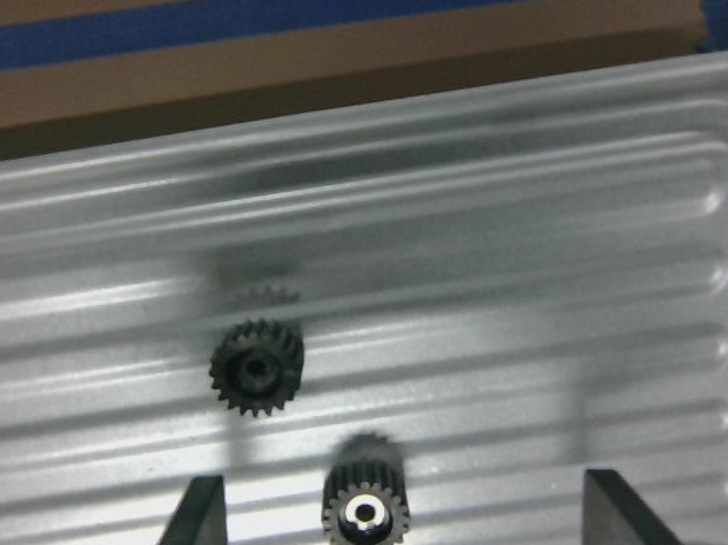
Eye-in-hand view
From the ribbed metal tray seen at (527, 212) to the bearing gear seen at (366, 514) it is 8.2 cm.
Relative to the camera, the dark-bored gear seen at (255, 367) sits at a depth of 14.4 cm.
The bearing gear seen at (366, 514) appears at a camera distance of 15.2 cm.
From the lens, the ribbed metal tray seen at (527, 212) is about 15.0 cm away.
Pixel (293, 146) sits 14.4 cm from the camera.
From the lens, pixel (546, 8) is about 14.5 cm away.
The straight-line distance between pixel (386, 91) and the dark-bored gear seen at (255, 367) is 7.1 cm.
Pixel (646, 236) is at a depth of 15.1 cm.
